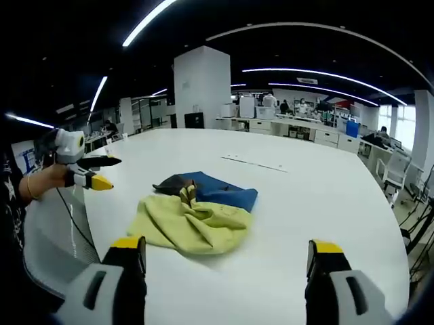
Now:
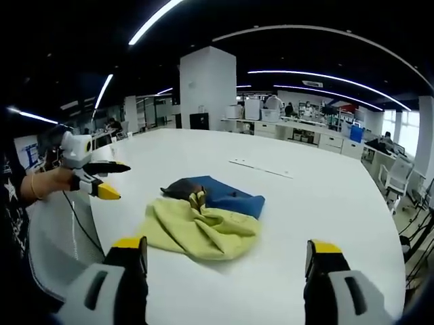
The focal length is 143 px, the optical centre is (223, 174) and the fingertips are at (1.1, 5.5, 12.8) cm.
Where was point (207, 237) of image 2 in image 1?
[197, 231]
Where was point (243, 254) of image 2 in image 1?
[234, 247]
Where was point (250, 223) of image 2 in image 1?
[241, 215]
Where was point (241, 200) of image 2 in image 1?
[232, 193]
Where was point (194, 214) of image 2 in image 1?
[184, 209]
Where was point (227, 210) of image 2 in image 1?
[218, 203]
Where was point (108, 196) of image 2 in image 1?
[101, 186]
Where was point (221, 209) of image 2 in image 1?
[211, 202]
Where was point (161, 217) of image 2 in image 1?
[152, 213]
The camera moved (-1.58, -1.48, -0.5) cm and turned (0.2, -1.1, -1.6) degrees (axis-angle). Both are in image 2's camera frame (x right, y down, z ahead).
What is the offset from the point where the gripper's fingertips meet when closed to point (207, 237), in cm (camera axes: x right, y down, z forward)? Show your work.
Same point in image 1: (197, 231)
Lens distortion: small
With the camera's turn undone = (197, 231) rotated by (-0.2, 1.1, 1.6) degrees = (198, 231)
Parallax in x = 198 − 207 = -9 px, too small to triangulate
Estimated depth ≈ 26.1 cm
Right of the camera ≈ -3.1 cm
Down from the camera ≈ 12.4 cm
Offset = (right, down, depth) − fingertips = (-3.1, 12.4, 26.1) − (1.1, 5.5, 12.8) = (-4.2, 6.9, 13.3) cm
Is that point where the fingertips would close? no
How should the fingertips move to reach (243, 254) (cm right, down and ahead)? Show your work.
Same point in image 1: (234, 247)
Lens distortion: too large to triangulate
Estimated depth ≈ 23.0 cm
Right of the camera ≈ 3.7 cm
Down from the camera ≈ 14.6 cm
Offset = (right, down, depth) − fingertips = (3.7, 14.6, 23.0) − (1.1, 5.5, 12.8) = (2.6, 9.1, 10.2) cm
Is that point where the fingertips would close? no
